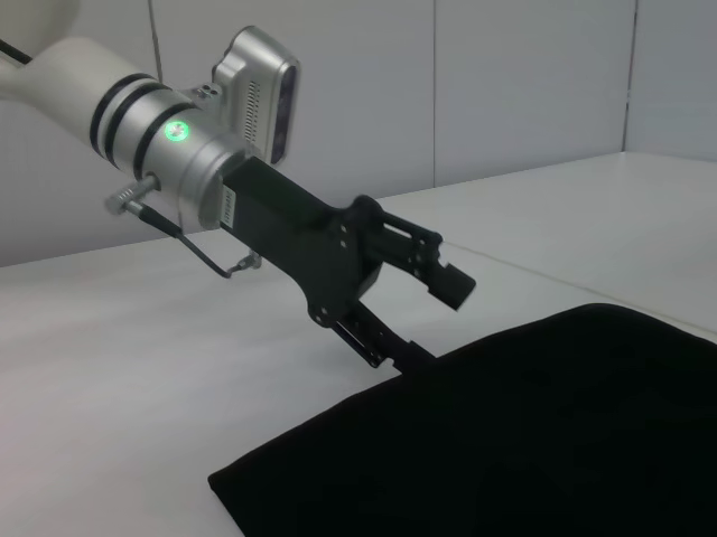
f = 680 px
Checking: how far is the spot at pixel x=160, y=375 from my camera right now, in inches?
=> ~18.4 inches.
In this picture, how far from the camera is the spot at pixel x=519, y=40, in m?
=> ~1.064 meters.
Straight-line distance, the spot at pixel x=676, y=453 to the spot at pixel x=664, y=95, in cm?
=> ~96.3 centimeters.
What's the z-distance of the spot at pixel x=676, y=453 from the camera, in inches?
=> ~13.9 inches.
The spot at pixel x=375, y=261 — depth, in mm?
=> ~376 millimeters.
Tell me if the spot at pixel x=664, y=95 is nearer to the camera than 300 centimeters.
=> Yes.
